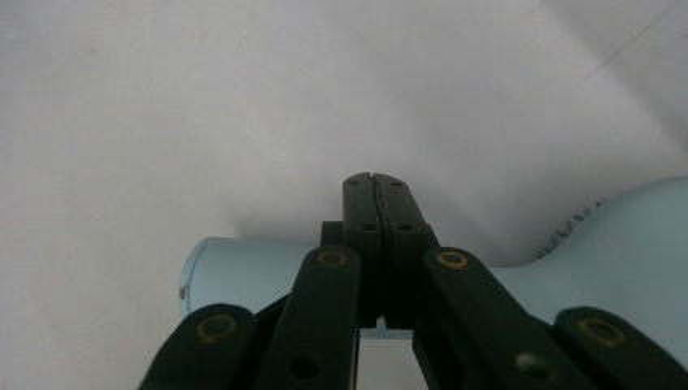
**Question:** Guess how far the spot at pixel (151, 182) is from the lens. Reply in plain English.
**Answer:** From where the picture was taken, the spot at pixel (151, 182) is about 138 mm away.

**Question:** how far apart the spot at pixel (270, 160) and the spot at pixel (674, 150)
Reply in plain English.
**Answer:** The actual distance between the spot at pixel (270, 160) and the spot at pixel (674, 150) is close to 140 mm.

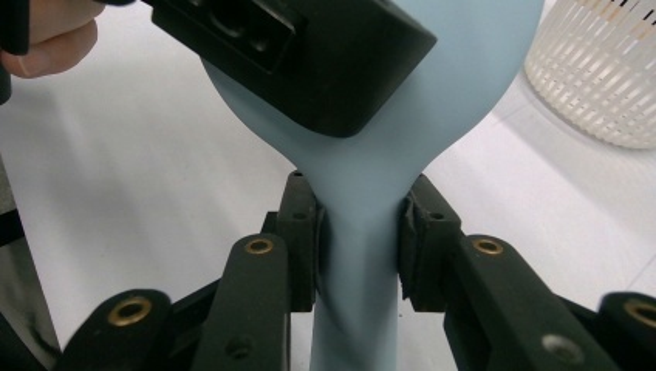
**Question:** Guess how far the spot at pixel (579, 302) is from the lens. Reply in plain English.
**Answer:** From where the picture was taken, the spot at pixel (579, 302) is about 175 mm away.

**Question:** how far apart the spot at pixel (447, 53) and the spot at pixel (546, 275)
Reply in plain English.
**Answer:** The actual distance between the spot at pixel (447, 53) and the spot at pixel (546, 275) is close to 170 mm.

